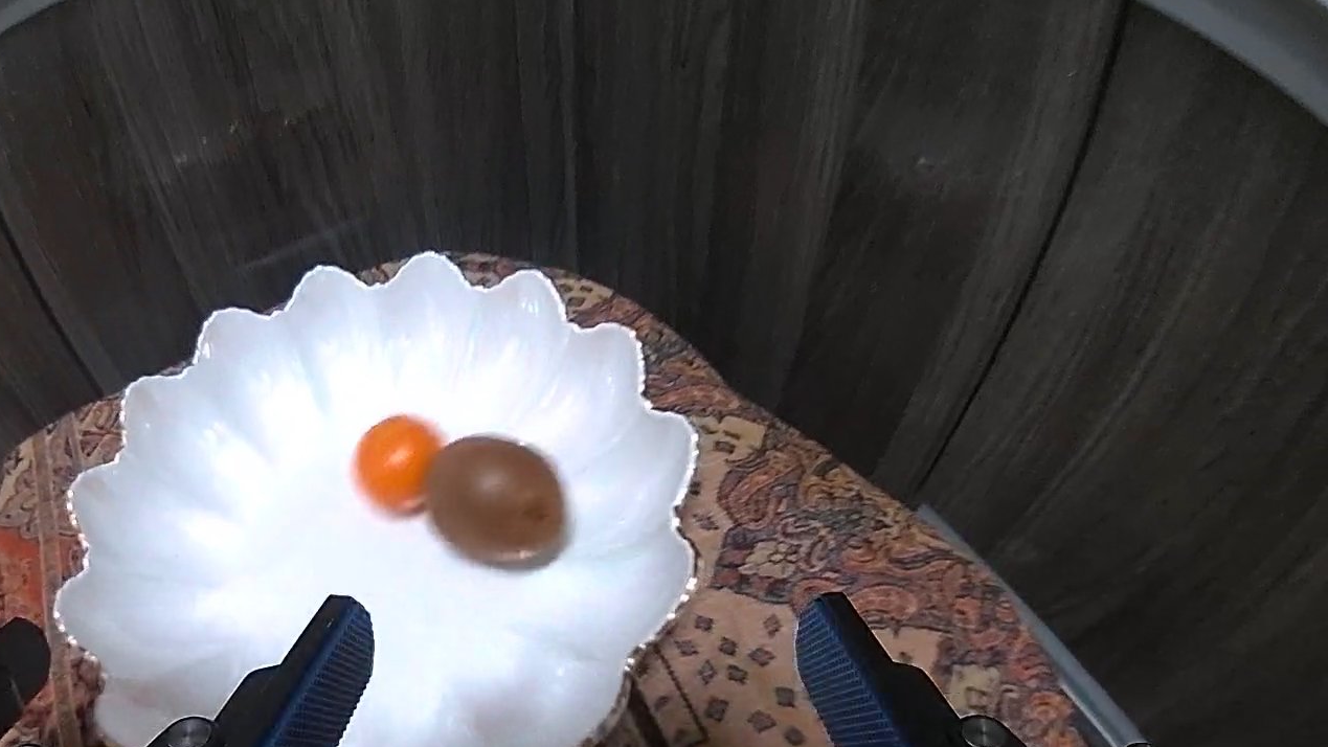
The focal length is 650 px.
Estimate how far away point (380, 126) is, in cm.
42.1
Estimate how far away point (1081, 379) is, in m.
0.230
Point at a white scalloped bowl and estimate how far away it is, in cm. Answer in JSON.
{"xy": [228, 515], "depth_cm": 29.3}
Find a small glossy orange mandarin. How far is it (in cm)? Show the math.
Location: (391, 457)
Edge pixels: (380, 507), (409, 415)
Size in pixels = √((409 - 380)² + (507 - 415)²) = 96 px
True size ≈ 4.7 cm
Distance from the camera = focal length × true size / size in pixels = 650 × 4.7 / 96 = 31.8 cm
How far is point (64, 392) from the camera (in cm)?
38.5
